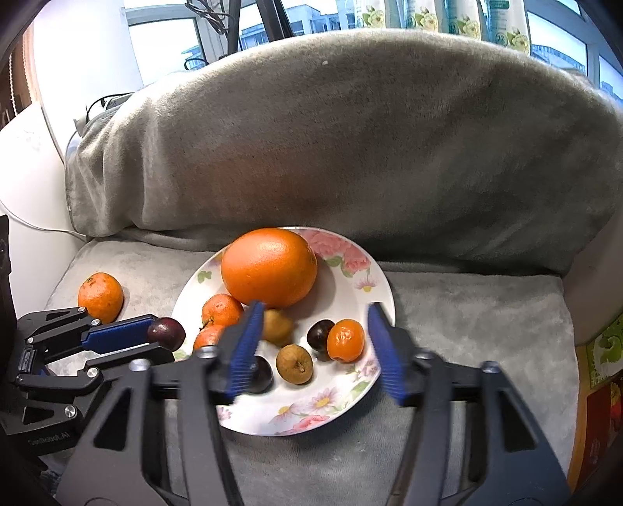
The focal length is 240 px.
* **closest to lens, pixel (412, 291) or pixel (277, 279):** pixel (277, 279)
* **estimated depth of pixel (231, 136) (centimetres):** 16
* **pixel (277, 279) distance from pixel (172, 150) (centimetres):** 15
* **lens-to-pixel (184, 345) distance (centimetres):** 16
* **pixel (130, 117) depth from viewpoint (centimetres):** 17
